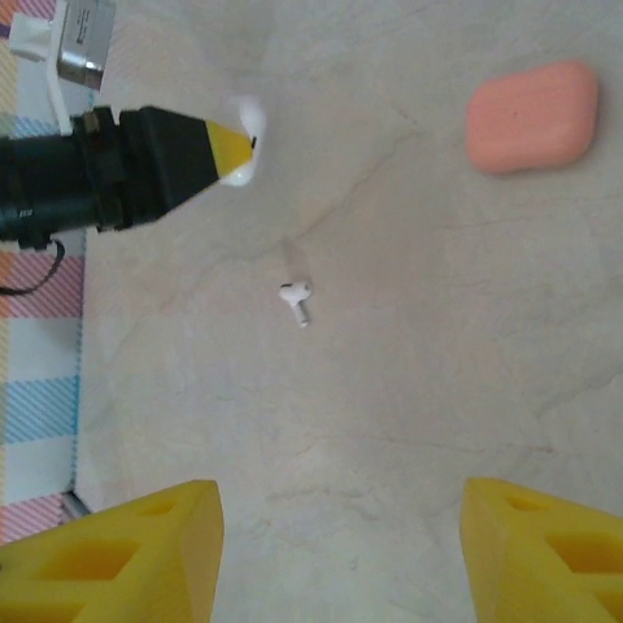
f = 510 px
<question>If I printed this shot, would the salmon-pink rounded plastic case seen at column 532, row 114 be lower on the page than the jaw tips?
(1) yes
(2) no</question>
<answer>2</answer>
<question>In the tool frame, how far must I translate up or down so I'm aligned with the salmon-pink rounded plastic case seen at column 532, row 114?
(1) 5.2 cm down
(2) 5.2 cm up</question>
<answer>2</answer>
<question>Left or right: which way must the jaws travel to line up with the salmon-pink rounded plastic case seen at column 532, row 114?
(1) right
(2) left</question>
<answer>1</answer>
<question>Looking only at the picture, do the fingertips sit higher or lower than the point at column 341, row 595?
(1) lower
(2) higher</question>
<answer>2</answer>
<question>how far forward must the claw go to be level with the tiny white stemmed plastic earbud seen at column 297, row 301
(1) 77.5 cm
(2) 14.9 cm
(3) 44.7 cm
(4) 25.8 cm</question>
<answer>4</answer>
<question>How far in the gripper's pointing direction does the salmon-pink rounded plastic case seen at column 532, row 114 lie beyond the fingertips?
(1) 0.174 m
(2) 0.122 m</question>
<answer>1</answer>
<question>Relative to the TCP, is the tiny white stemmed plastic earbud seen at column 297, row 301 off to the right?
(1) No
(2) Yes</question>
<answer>1</answer>
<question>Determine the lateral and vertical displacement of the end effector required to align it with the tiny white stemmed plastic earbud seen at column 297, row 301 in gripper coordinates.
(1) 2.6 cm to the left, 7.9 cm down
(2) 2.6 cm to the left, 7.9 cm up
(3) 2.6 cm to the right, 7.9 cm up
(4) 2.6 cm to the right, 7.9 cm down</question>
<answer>1</answer>
